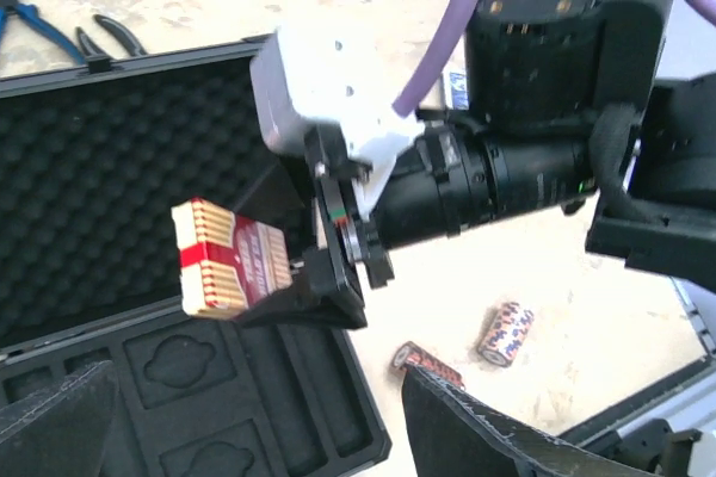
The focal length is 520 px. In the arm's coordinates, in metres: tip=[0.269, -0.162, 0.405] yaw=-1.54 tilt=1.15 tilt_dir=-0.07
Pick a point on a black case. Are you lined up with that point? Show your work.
Black case: at (30, 169)
Going straight down, the gripper lands at: (189, 423)
Error right in the picture ≈ -0.138 m
Error up in the picture ≈ 0.184 m
Picture right, in the arm's axes = (cos(yaw), sin(yaw)) = (cos(-1.54), sin(-1.54)) = (0.031, -1.000)
Picture up, in the arm's axes = (-sin(yaw), cos(yaw)) = (1.000, 0.031)
Move = error right × picture right + error up × picture up = -0.138 × (0.031, -1.000) + 0.184 × (1.000, 0.031) = (0.180, 0.144) m
Goal = tip + move = (0.269, -0.162) + (0.180, 0.144) = (0.449, -0.018) m
Distance to move = √(0.180² + 0.144²) = 0.231 m
Lined up (within 0.02 m)? 0.231 ≥ 0.02, so no
